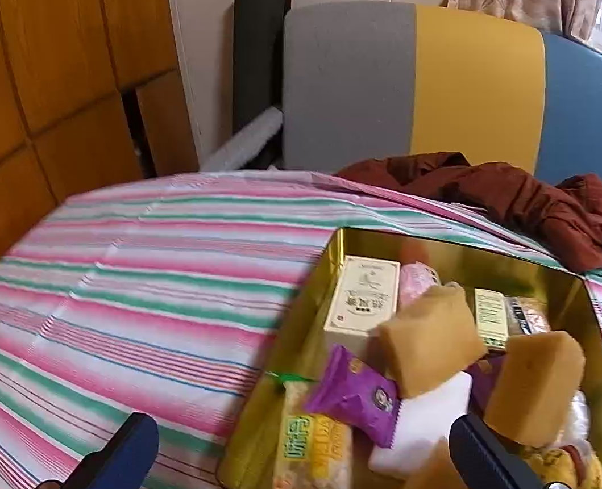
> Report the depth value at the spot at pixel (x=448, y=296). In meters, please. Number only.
0.232
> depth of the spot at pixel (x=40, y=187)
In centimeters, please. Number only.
69.9
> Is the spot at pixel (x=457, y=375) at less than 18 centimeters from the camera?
nope
